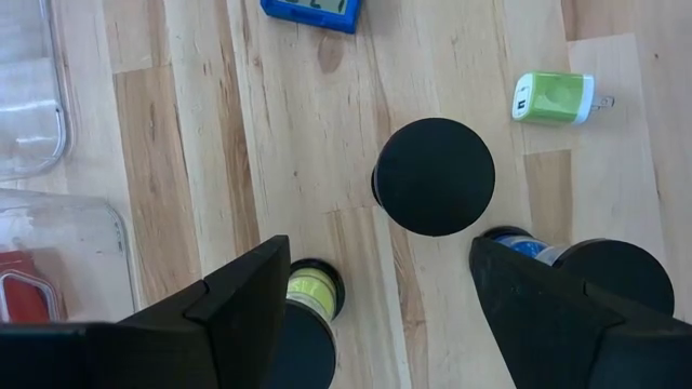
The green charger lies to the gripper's right.
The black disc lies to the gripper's right.
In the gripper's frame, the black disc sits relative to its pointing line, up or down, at 1.6 centimetres up.
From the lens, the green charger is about 20.3 centimetres away.
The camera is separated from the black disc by 13.6 centimetres.
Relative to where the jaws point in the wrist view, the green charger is 4.1 centimetres up.
